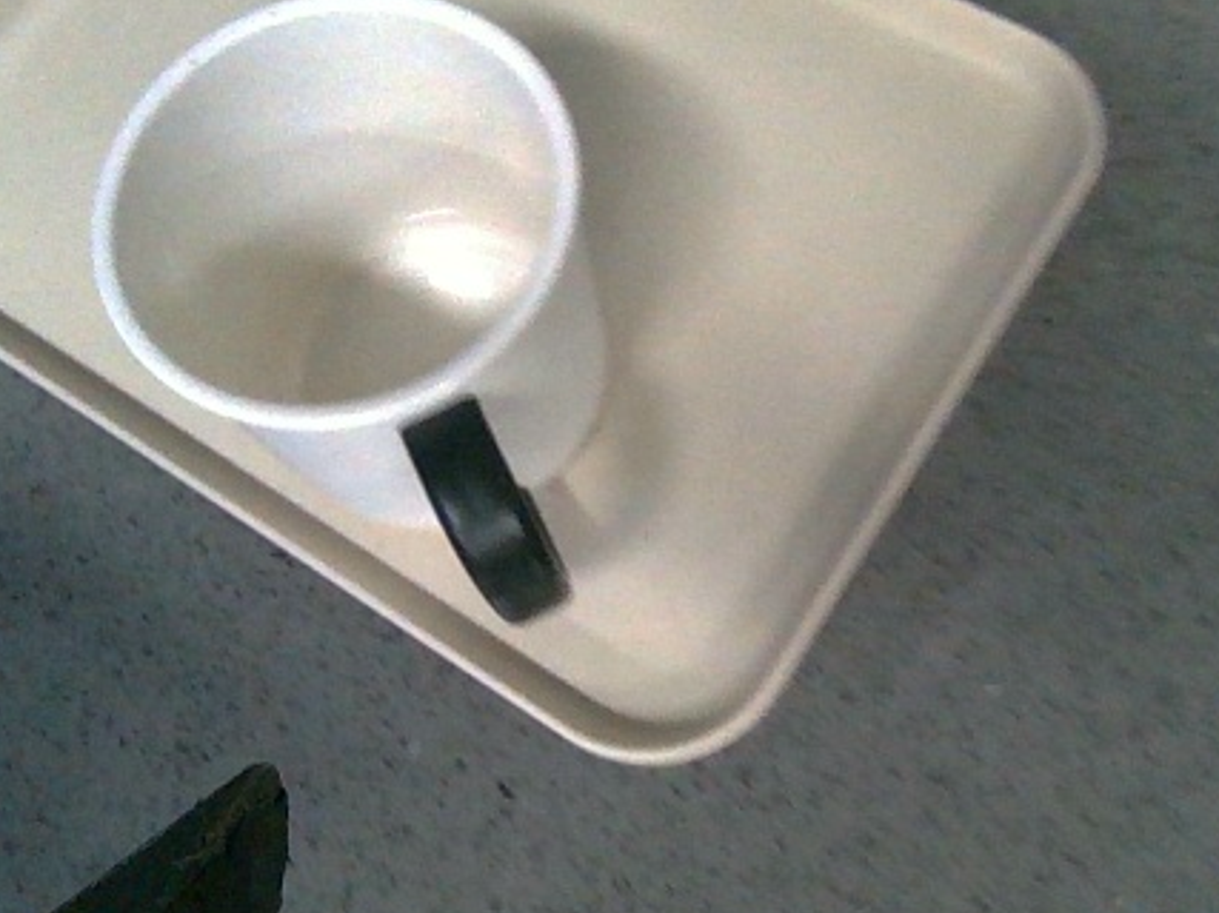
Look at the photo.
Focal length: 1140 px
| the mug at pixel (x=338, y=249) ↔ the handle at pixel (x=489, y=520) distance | 123mm |
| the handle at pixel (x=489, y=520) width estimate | 16mm |
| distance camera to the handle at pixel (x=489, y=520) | 211mm |
